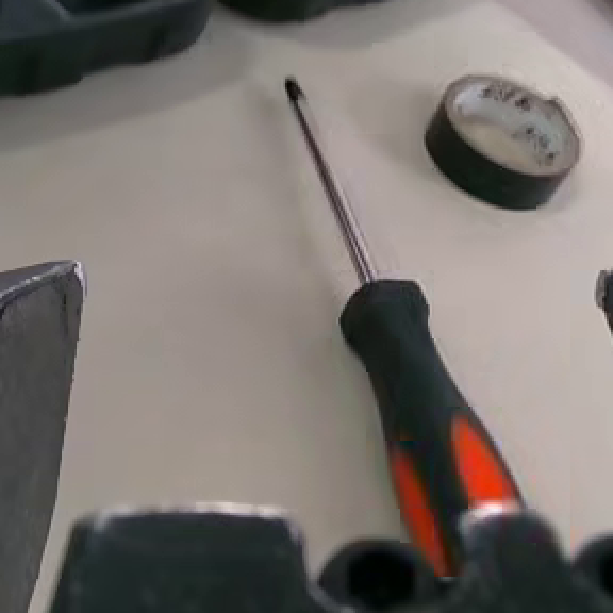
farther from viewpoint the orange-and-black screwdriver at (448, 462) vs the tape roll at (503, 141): the tape roll
